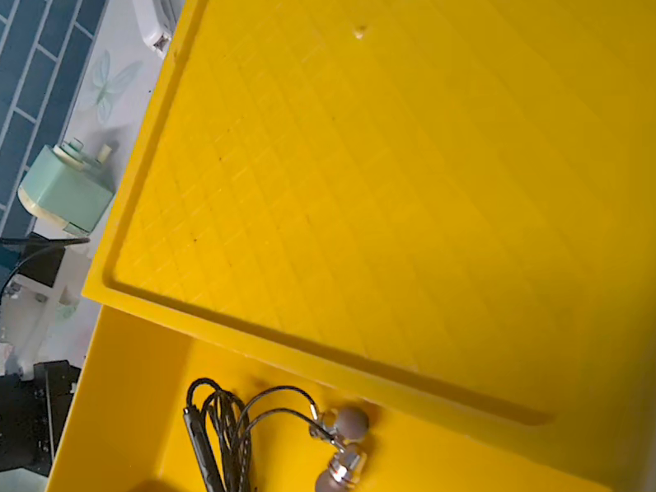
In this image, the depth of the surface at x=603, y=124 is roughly 14.1 cm.
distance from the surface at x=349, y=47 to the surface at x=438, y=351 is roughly 9.6 cm
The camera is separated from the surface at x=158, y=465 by 23.3 cm.
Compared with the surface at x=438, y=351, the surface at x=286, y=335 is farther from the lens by 2.1 cm.
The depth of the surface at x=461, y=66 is 16.4 cm.
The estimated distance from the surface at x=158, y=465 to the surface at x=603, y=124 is 20.0 cm.
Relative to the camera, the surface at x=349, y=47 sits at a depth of 18.6 cm.
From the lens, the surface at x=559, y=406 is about 12.5 cm away.
